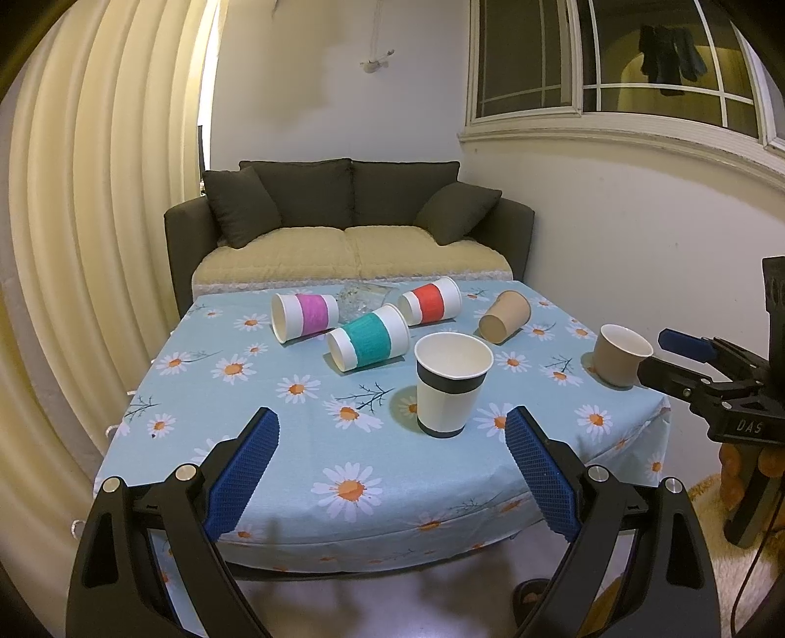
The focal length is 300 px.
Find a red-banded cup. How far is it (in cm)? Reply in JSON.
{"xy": [431, 308], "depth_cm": 48.0}
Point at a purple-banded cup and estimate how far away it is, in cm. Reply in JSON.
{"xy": [304, 317], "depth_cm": 41.4}
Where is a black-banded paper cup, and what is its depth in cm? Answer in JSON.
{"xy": [453, 383], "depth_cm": 24.7}
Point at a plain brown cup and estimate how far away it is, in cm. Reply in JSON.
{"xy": [506, 323], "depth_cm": 43.9}
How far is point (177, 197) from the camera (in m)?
1.073
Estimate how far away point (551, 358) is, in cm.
42.9
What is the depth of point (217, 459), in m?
0.072
